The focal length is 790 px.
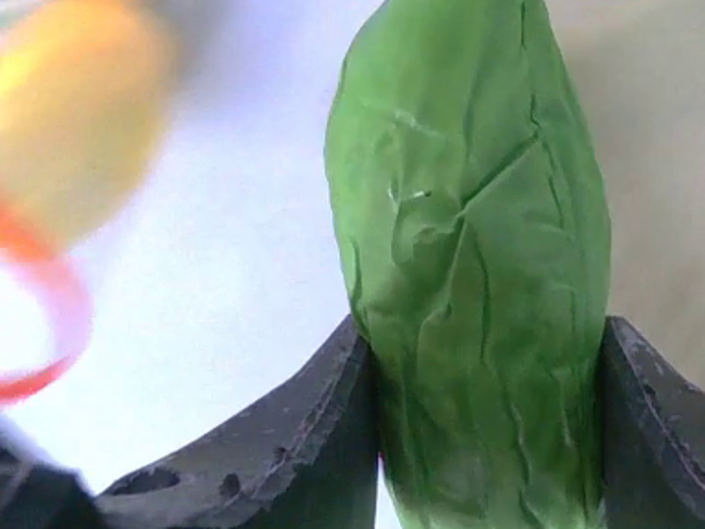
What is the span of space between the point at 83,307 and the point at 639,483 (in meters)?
0.403

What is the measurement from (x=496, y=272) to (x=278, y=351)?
0.290 metres

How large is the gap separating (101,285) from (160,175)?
6.8 cm

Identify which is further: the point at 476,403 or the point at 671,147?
the point at 671,147

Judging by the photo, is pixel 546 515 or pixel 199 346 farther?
pixel 199 346

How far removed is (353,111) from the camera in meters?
0.112

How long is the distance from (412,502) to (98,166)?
0.258m

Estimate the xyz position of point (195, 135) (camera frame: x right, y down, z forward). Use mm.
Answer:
(-77, -66, 417)

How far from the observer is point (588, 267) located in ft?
0.373

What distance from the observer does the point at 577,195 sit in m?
0.111

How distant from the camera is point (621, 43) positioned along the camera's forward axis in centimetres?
31.0

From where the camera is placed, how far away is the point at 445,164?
0.106m

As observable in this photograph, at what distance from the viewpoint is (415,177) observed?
0.353 feet

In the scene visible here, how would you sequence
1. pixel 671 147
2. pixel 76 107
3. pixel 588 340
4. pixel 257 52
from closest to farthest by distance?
pixel 588 340 < pixel 671 147 < pixel 76 107 < pixel 257 52

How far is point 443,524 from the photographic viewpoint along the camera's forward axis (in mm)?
127

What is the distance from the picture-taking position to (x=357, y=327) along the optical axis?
0.415 feet

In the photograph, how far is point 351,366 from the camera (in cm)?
11.6

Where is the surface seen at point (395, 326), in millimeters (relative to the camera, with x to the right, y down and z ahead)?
(7, 9, 118)

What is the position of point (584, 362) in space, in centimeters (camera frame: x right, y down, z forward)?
(3.6, 1.5, 11.7)

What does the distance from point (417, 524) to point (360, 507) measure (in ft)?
0.106

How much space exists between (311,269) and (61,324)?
0.158m

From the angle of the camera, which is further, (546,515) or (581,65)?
(581,65)

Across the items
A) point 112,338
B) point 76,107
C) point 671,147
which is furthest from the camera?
point 112,338
